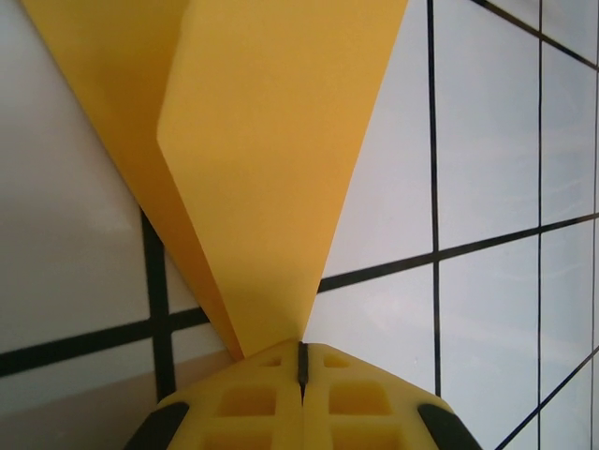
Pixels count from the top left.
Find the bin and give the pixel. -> I don't see the bin anywhere in the frame.
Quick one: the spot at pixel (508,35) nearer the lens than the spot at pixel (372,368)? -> no
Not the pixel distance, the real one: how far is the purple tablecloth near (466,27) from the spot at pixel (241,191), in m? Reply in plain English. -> This image doesn't seem to have a purple tablecloth in it.
